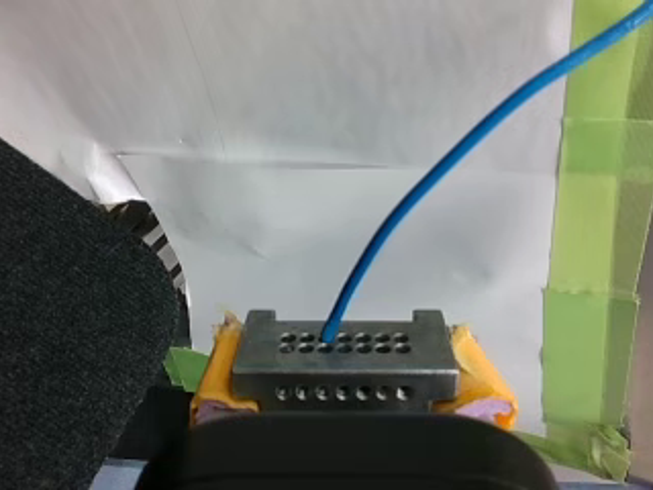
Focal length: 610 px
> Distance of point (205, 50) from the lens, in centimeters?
approx. 32.1 centimeters
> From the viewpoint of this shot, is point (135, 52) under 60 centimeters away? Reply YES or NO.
YES
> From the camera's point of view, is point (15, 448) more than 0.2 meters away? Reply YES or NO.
YES
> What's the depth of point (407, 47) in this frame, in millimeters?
approx. 268 millimeters
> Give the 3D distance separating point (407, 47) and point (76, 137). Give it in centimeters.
approx. 24.3 centimeters
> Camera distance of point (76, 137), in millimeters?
approx. 408 millimeters
